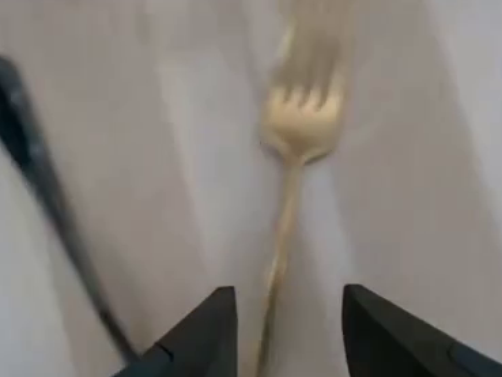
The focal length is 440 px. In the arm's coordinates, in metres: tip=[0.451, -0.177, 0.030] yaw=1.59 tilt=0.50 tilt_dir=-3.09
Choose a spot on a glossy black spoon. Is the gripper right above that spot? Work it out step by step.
Glossy black spoon: at (44, 196)
Where the gripper would land: (277, 310)
Offset right in the picture: about -0.071 m
Offset up in the picture: about 0.034 m
Picture right, in the arm's axes = (cos(yaw), sin(yaw)) = (cos(1.59), sin(1.59)) = (-0.019, 1.000)
Picture up, in the arm's axes = (-sin(yaw), cos(yaw)) = (-1.000, -0.019)
Move = offset right * picture right + offset up * picture up = -0.071 * (-0.019, 1.000) + 0.034 * (-1.000, -0.019) = (-0.033, -0.072) m
Goal = tip + move = (0.451, -0.177) + (-0.033, -0.072) = (0.418, -0.249) m
Distance to move = sqrt((-0.033)^2 + (-0.072)^2) = 0.079 m
Lined up (within 0.02 m)? 0.079 >= 0.02, so no
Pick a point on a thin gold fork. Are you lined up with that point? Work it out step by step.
Thin gold fork: at (283, 225)
Where the gripper would land: (277, 310)
Offset right in the picture: about 0.002 m
Offset up in the picture: about 0.026 m
Picture right, in the arm's axes = (cos(yaw), sin(yaw)) = (cos(1.59), sin(1.59)) = (-0.019, 1.000)
Picture up, in the arm's axes = (-sin(yaw), cos(yaw)) = (-1.000, -0.019)
Move = offset right * picture right + offset up * picture up = 0.002 * (-0.019, 1.000) + 0.026 * (-1.000, -0.019) = (-0.026, 0.002) m
Goal = tip + move = (0.451, -0.177) + (-0.026, 0.002) = (0.425, -0.175) m
Distance to move = sqrt((-0.026)^2 + 0.002^2) = 0.026 m
Lined up (within 0.02 m)? 0.026 >= 0.02, so no
